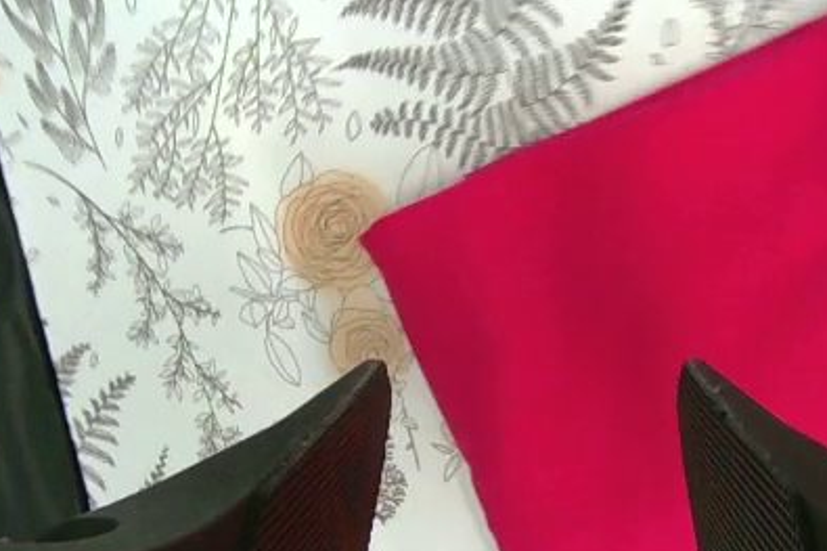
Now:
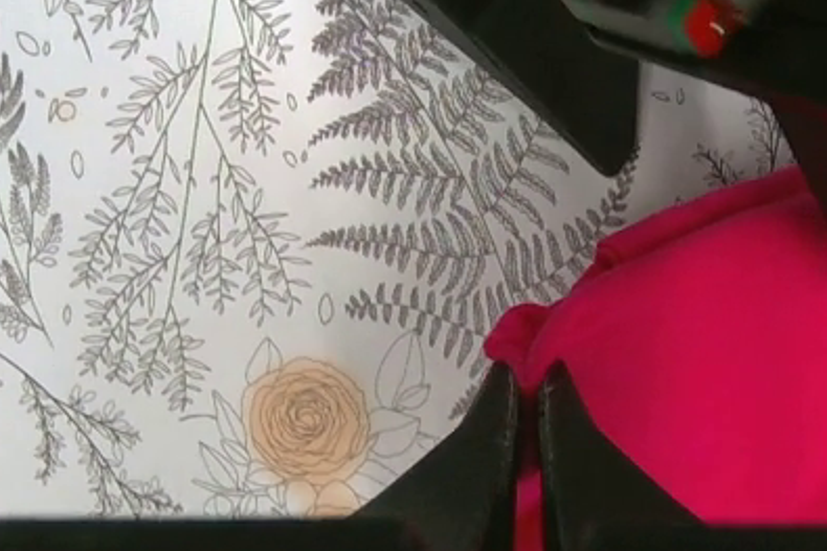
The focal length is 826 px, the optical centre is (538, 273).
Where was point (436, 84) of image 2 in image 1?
out of view
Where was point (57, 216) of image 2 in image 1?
[111, 47]
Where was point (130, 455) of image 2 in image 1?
[174, 266]
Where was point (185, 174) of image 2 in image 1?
[227, 6]
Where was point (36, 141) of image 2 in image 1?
out of view
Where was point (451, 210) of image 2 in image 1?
[467, 33]
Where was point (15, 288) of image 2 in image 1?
[72, 113]
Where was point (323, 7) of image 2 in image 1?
out of view
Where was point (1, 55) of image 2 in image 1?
out of view
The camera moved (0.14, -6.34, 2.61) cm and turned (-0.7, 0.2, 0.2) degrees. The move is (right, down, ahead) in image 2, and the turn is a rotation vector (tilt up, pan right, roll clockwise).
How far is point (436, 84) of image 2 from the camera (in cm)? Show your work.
Match in image 1: out of view, so can't triangulate
Depth ≈ 24.0 cm
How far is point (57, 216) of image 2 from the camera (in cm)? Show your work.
Match in image 1: (111, 47)
Lens distortion: small
Corrected for the turn = (111, 47) rotated by (0.7, -0.2, -0.2) degrees = (105, 37)
Shift in y = 37 − 216 = -179 px
Pixels from centre = 37 − 273 = -236 px
Depth = (focal length × move down − pixels from centre × move ahead) / shift = (826 × (-6.34) − (-236) × 2.61) / (-179) = (-5236.84 − (-615.96)) / (-179) = -4620.88 / (-179) = 25.8 cm
